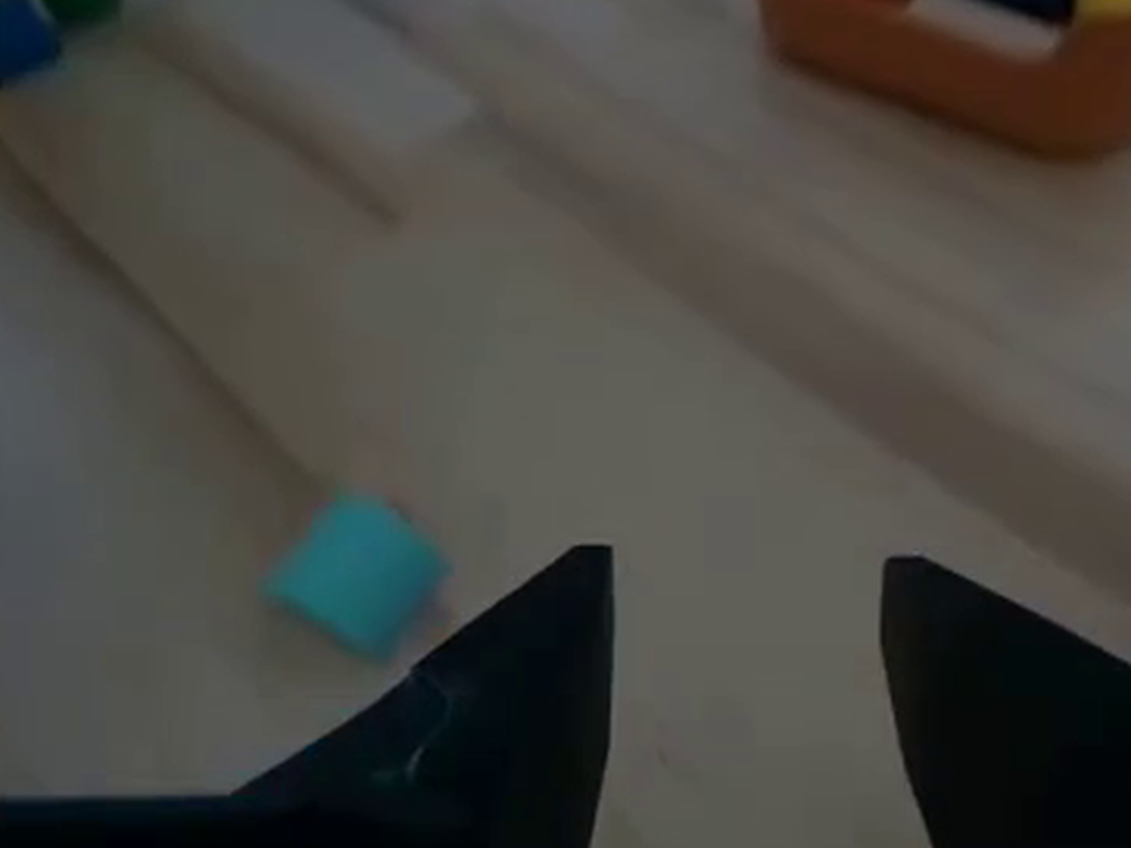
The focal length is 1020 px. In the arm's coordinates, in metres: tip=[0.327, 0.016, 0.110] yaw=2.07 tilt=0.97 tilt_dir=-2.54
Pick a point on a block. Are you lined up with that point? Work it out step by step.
Block: pixel (350, 572)
Going straight down, the gripper lands at: (801, 846)
Offset right in the picture ≈ -0.103 m
Offset up in the picture ≈ 0.061 m
Picture right, in the arm's axes = (cos(yaw), sin(yaw)) = (cos(2.07), sin(2.07)) = (-0.479, 0.878)
Picture up, in the arm's axes = (-sin(yaw), cos(yaw)) = (-0.878, -0.479)
Move = offset right × picture right + offset up × picture up = -0.103 × (-0.479, 0.878) + 0.061 × (-0.878, -0.479) = (-0.004, -0.120) m
Target = tip + move = (0.327, 0.016) + (-0.004, -0.120) = (0.323, -0.104) m
Distance to move = √((-0.004)² + (-0.120)²) = 0.120 m
Lined up (within 0.02 m)? 0.120 ≥ 0.02, so no
